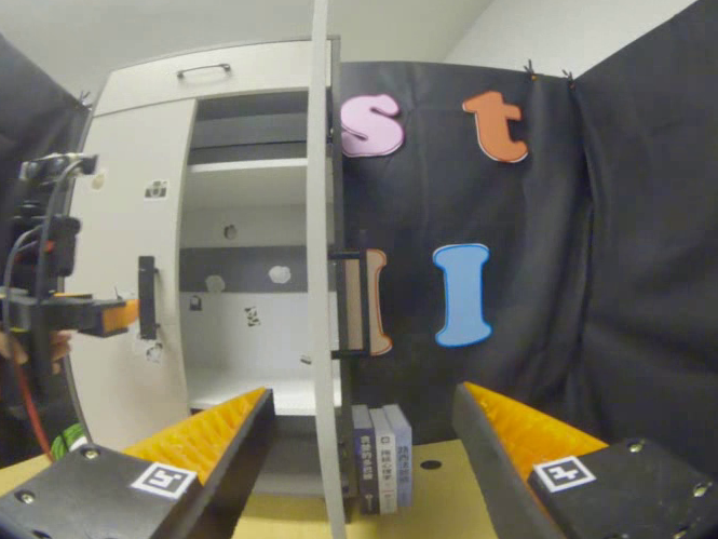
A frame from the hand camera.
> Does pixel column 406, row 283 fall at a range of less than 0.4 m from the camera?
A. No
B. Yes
A
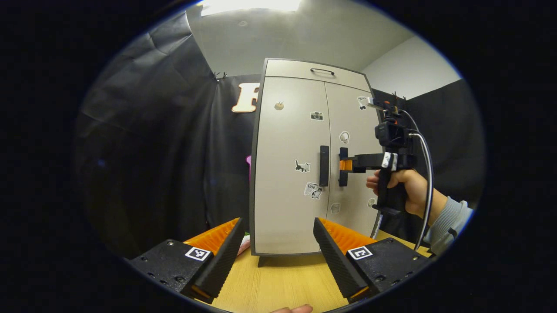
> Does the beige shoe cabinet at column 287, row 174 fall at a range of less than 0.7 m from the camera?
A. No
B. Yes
B
